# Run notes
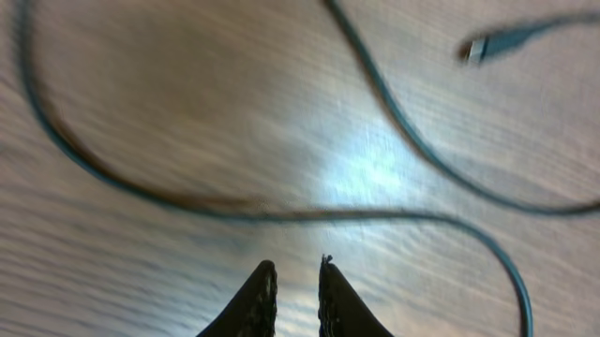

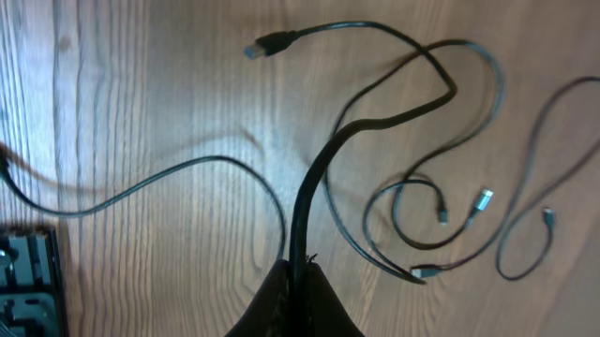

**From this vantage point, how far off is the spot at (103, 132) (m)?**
0.272

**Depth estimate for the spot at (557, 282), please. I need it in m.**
0.521

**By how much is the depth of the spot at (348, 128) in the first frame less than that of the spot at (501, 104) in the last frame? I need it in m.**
0.222

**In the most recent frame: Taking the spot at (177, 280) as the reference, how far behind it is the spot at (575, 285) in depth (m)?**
0.192

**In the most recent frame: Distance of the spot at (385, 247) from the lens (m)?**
0.399

